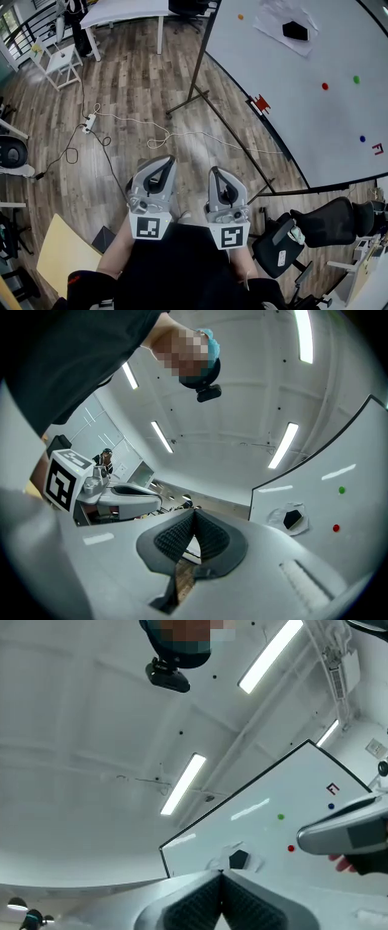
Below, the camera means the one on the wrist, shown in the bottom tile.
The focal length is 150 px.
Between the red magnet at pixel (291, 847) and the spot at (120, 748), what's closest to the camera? red magnet at pixel (291, 847)
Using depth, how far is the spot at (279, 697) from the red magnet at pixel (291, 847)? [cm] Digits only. 283.1
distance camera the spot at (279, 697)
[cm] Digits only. 242.8
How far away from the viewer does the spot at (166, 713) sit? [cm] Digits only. 243.6
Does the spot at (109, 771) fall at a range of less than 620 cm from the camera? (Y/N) Y
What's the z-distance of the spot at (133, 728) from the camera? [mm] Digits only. 2434
